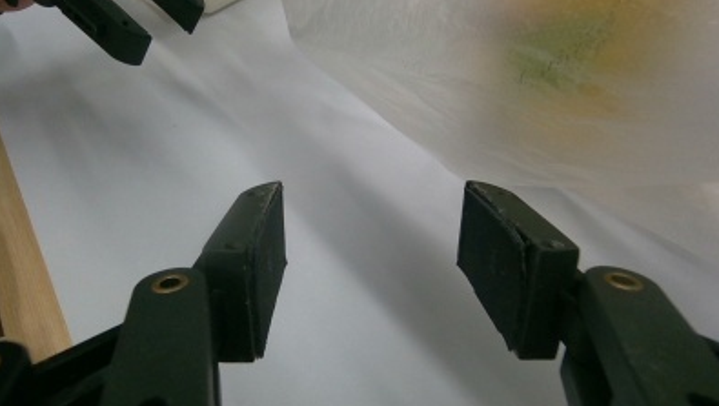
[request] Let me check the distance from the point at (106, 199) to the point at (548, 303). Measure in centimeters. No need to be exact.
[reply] roughly 25 centimeters
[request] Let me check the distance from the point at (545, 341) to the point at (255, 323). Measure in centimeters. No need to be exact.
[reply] roughly 6 centimeters
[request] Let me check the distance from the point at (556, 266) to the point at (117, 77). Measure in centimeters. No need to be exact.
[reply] roughly 35 centimeters
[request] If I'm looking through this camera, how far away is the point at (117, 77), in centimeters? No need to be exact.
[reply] roughly 31 centimeters
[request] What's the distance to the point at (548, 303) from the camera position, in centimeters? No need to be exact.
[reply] roughly 8 centimeters
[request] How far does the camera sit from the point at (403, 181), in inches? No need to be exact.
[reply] roughly 8 inches
